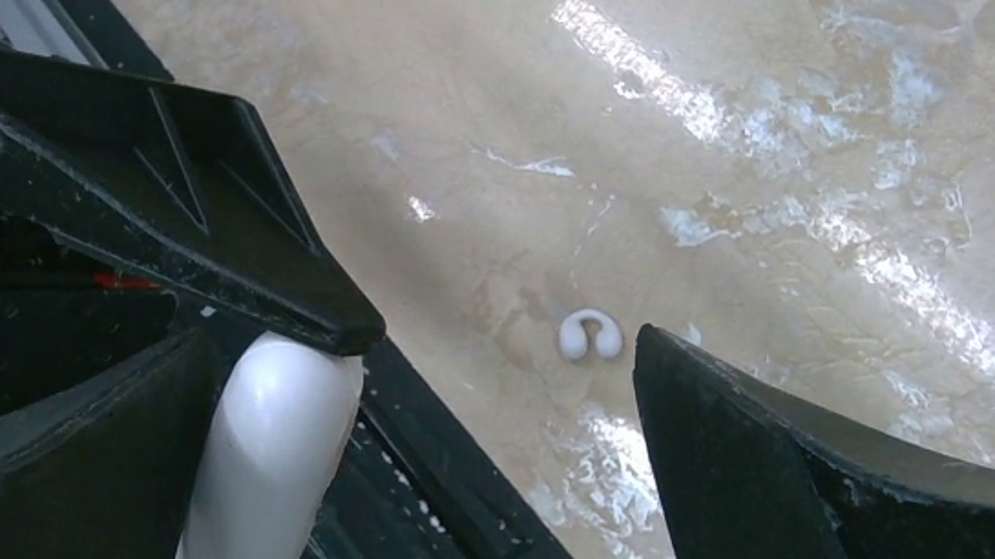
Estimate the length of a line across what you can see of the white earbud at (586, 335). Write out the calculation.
True span ~ 2.7 cm
Edge pixels: (559, 335), (621, 335)
Span in pixels = 621 - 559 = 62 px
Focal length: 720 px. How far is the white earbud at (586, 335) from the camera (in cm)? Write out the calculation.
Depth = focal length * true span / span in pixels = 720 * 2.7 / 62 = 31.4 cm
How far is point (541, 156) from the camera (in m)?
0.347
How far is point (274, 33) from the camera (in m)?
0.427
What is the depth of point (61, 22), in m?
0.507
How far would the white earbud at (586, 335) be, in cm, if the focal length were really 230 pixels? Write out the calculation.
Depth = focal length * true span / span in pixels = 230 * 2.7 / 62 = 10.0 cm
